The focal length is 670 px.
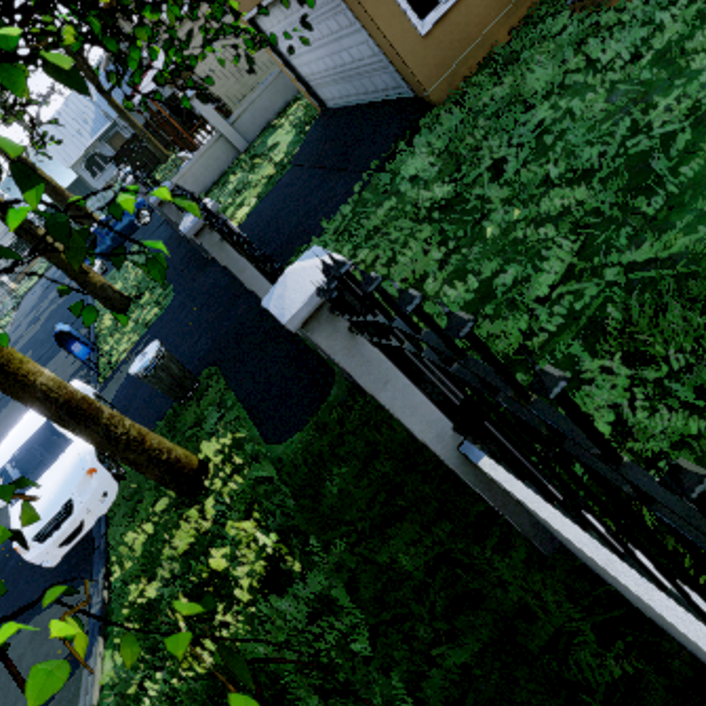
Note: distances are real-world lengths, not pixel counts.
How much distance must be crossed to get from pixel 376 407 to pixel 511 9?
781 cm

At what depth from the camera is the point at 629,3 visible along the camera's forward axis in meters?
8.56

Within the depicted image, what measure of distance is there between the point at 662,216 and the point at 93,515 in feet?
28.1

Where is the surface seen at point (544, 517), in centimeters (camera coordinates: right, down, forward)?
(90, 77, 312)

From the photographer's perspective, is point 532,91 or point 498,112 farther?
point 498,112

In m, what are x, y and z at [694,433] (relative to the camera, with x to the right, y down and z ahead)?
(2.07, 0.48, 3.99)

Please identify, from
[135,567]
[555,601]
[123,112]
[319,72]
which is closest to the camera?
[555,601]

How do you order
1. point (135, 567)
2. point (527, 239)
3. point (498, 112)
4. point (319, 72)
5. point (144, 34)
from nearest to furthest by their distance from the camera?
point (144, 34) → point (527, 239) → point (135, 567) → point (498, 112) → point (319, 72)

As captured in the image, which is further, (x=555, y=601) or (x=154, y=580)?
(x=154, y=580)

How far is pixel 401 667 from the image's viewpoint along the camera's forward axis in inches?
184

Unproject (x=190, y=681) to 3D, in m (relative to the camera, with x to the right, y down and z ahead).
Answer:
(-1.41, 2.87, 5.91)

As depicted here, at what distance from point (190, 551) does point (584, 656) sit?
479 cm

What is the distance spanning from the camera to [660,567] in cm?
199

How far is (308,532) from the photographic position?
6.46 metres

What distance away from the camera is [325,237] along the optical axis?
10817 millimetres

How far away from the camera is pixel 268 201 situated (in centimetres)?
1566

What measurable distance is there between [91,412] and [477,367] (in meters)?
6.91

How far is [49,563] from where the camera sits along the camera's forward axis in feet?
33.1

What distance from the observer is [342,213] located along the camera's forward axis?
11463 millimetres

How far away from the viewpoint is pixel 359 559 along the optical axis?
5.70 meters

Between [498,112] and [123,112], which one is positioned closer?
[498,112]

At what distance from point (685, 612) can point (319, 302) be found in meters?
2.01

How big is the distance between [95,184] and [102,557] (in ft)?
171
